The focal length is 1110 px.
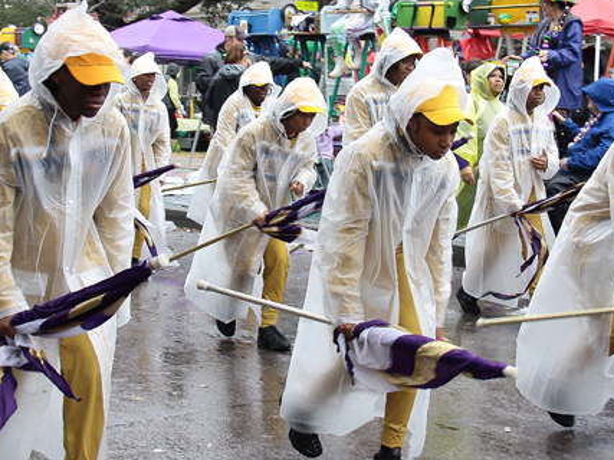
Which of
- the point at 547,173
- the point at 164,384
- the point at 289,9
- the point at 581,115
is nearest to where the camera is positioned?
the point at 164,384

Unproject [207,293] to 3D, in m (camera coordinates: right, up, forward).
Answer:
(-0.64, -0.41, 7.12)

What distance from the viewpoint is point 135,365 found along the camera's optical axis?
21.5 ft

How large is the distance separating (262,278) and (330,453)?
2318mm

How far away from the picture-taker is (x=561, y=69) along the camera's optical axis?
423 inches

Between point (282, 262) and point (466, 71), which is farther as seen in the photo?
point (466, 71)

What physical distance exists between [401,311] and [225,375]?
206 centimetres

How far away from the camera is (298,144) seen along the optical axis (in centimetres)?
712

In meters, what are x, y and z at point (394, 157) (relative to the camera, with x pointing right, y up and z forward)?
(0.35, 0.29, 4.39)

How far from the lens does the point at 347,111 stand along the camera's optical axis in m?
8.35

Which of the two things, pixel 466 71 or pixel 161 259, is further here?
pixel 466 71

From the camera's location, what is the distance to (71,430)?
3.97 m

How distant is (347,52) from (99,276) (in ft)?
31.8

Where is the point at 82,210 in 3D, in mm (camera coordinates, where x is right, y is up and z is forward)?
(-824, 72, 4072)

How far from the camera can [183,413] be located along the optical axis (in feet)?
18.4

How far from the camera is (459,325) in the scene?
7.92 metres

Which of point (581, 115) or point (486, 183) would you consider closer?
point (486, 183)

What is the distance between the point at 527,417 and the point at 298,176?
2241 mm

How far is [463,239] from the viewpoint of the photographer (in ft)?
33.8

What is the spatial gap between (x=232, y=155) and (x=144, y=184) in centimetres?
158

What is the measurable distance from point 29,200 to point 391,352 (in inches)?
55.7

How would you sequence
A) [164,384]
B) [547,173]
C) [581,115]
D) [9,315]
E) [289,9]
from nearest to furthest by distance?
[9,315] < [164,384] < [547,173] < [581,115] < [289,9]

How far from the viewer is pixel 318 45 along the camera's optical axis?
15.1m
